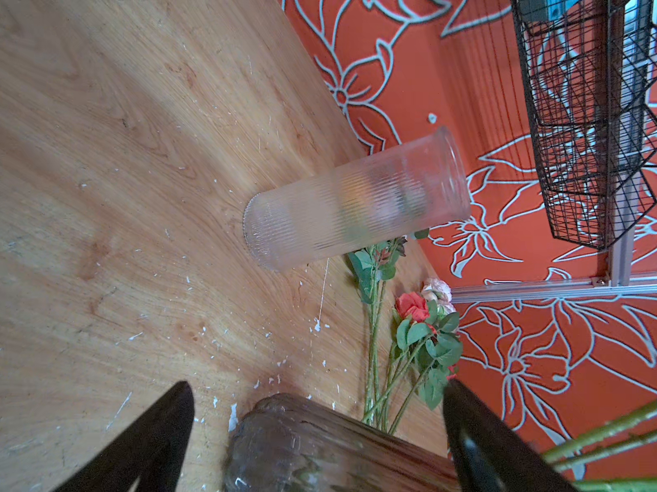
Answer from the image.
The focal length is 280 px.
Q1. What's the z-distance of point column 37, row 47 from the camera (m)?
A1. 0.170 meters.

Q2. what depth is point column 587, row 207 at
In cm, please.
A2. 58.5 centimeters.

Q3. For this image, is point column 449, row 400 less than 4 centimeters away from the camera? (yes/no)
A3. No.

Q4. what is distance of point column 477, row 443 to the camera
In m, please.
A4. 0.079 meters.

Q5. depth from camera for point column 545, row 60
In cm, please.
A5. 41.6 centimeters.

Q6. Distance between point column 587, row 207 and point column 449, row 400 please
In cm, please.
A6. 70.4 centimeters.

